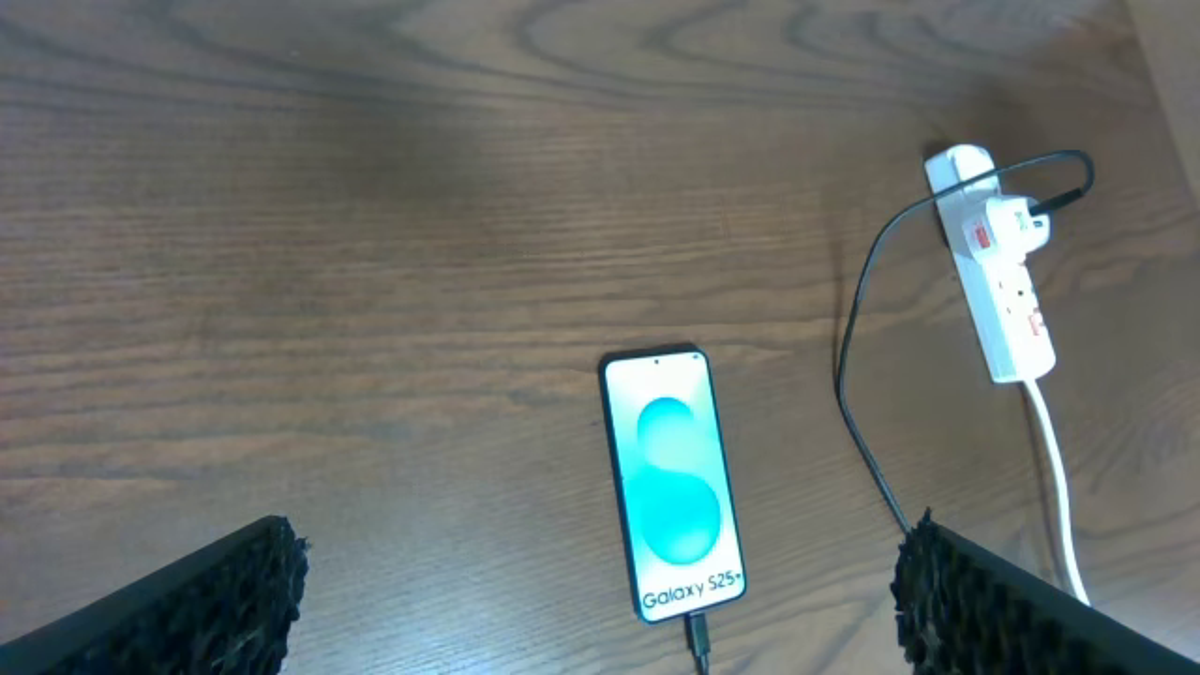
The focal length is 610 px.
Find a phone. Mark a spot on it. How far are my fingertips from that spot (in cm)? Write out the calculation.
Where the fingertips would meet: pixel (598, 553), depth ≈ 9.5 cm
Phone: pixel (657, 381), depth ≈ 38.3 cm
Ahead = object depth - fingertip depth = 38.3 - 9.5 = 28.8 cm
Right of the fingertips ≈ 3.4 cm
Down from the fingertips ≈ -0.7 cm
Straight-line distance = √(ahead² + right² + down²) = √(28.8² + 3.4² + (-0.7)²) = 29.0 cm
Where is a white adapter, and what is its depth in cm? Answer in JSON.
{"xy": [994, 231], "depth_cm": 47.4}
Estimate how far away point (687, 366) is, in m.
0.393
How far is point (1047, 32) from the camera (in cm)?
66.0
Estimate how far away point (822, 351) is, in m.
0.451
